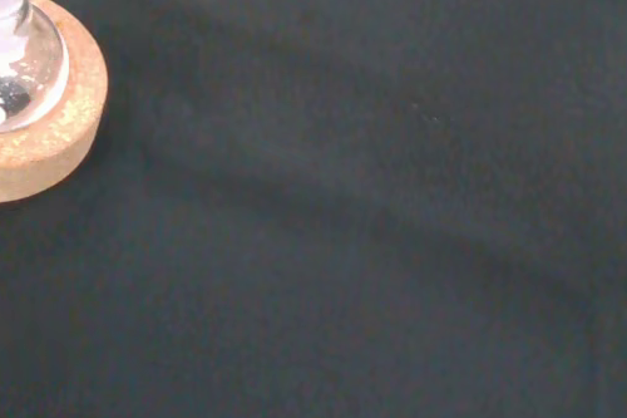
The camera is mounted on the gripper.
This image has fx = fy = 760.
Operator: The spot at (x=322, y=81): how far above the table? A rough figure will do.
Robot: 0 inches
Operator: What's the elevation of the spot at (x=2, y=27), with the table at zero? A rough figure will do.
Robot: 3 inches
